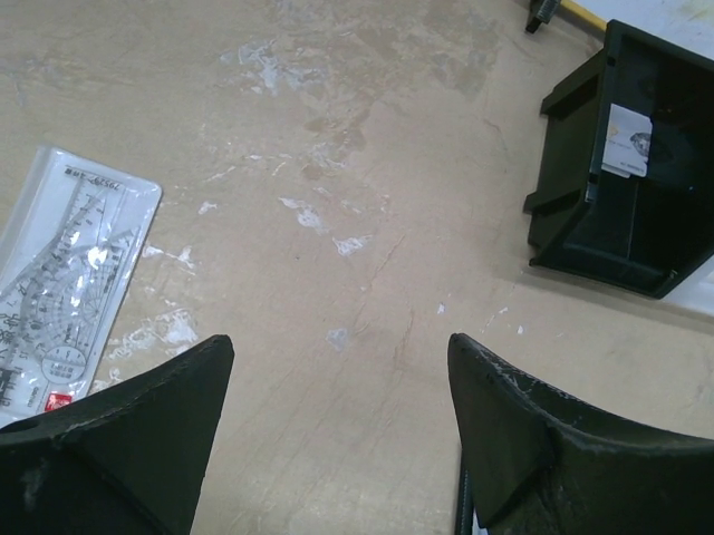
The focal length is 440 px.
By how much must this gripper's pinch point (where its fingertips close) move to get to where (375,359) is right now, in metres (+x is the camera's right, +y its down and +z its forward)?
(0.018, 0.042, 0.179)

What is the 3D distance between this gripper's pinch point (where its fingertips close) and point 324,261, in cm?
18.2

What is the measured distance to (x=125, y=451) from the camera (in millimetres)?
78

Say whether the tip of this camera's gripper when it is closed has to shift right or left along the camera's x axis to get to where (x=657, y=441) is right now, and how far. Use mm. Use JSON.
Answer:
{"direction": "right", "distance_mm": 45}

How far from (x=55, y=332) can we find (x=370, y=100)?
28.0cm

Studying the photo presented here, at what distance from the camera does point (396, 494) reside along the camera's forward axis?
32.1cm

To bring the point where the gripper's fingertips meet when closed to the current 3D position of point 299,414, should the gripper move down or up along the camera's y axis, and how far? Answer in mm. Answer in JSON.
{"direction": "down", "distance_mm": 78}

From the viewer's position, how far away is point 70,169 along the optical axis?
0.959 ft

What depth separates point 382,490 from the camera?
31.9 cm

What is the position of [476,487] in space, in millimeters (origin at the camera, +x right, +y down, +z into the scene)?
(30, 56, 112)

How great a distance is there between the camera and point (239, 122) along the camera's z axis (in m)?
0.323

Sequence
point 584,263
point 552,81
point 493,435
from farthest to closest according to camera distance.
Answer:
point 552,81
point 584,263
point 493,435

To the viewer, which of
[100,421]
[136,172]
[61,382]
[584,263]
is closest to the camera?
[100,421]

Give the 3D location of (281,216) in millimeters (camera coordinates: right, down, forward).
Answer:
(-60, -41, 323)

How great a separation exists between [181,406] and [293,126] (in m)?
0.270

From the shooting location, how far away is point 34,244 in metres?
0.283

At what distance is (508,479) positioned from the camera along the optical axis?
0.089 meters

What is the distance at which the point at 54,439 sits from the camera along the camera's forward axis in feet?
0.203

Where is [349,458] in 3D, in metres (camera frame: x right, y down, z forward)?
(-0.009, 0.137, 0.317)

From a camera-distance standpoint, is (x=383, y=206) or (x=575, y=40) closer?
(x=383, y=206)

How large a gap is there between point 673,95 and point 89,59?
0.456 m

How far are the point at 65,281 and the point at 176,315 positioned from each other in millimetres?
74

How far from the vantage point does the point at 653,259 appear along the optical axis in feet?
1.182

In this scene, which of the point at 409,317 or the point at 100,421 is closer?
the point at 100,421

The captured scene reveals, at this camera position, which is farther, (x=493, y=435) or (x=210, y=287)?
(x=210, y=287)

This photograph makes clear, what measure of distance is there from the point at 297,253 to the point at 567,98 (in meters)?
0.246

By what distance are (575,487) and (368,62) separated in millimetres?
351
